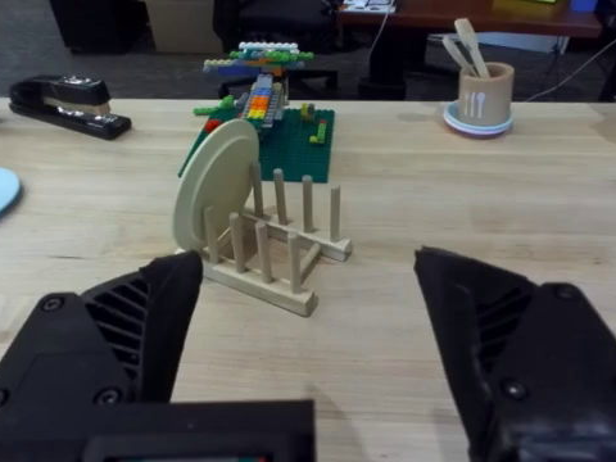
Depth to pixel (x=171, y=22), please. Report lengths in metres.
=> The distance between the lens and pixel (x=171, y=22) is 2.967 m.
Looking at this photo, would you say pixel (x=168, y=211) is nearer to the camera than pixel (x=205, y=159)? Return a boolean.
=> false
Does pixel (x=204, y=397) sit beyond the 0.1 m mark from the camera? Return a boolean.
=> true
